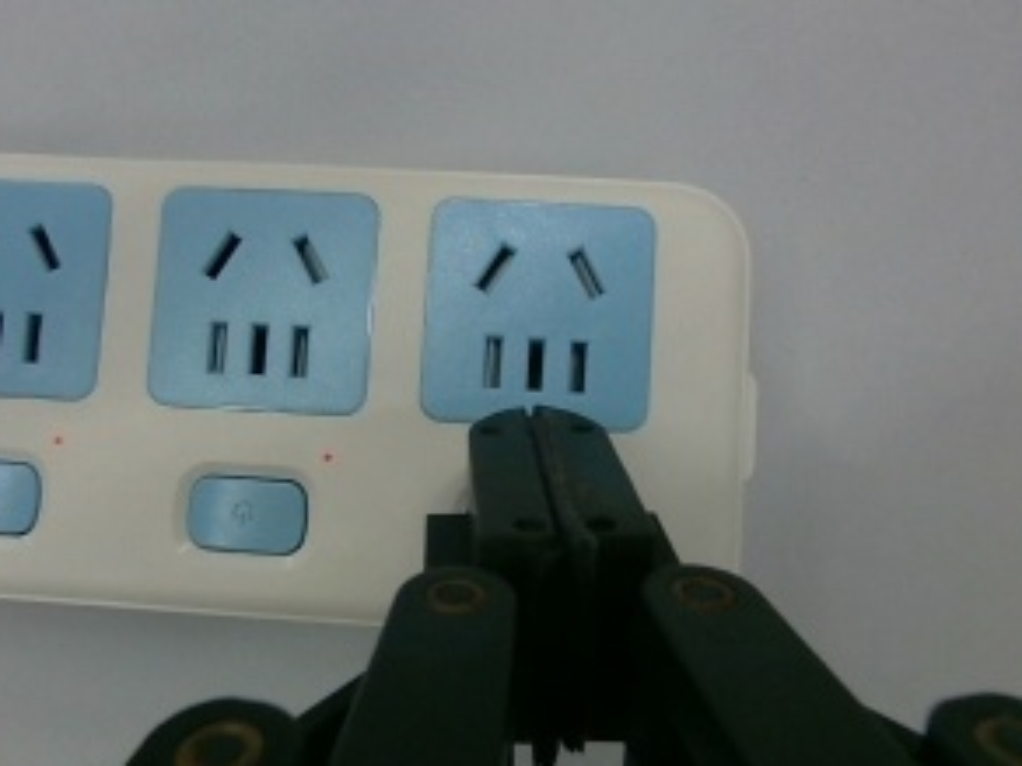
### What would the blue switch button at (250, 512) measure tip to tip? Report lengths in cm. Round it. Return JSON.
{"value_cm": 2}

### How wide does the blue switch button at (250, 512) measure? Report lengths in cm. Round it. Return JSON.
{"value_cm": 1}

